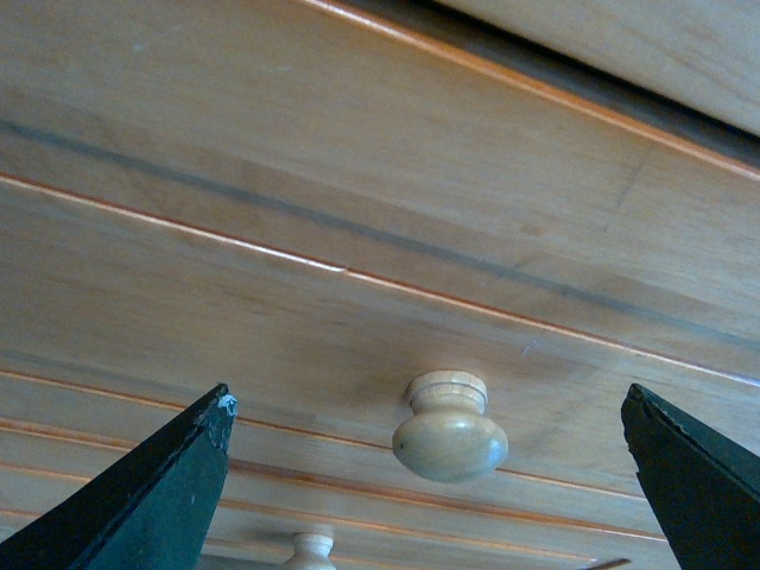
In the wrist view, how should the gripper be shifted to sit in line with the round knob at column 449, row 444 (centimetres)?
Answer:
0.6 cm right and 0.7 cm down
